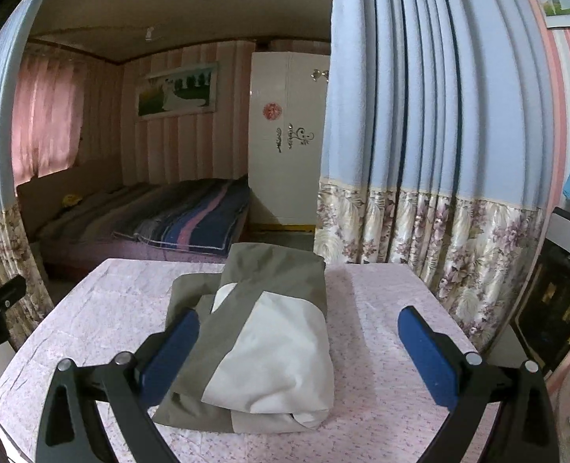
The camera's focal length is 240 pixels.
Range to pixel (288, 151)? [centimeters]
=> 262.4
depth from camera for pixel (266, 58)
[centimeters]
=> 224.5
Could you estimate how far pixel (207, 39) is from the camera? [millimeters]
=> 2408
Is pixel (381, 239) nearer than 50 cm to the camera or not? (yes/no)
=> no
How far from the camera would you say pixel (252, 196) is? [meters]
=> 2.800
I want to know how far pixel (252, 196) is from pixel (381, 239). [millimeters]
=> 2239
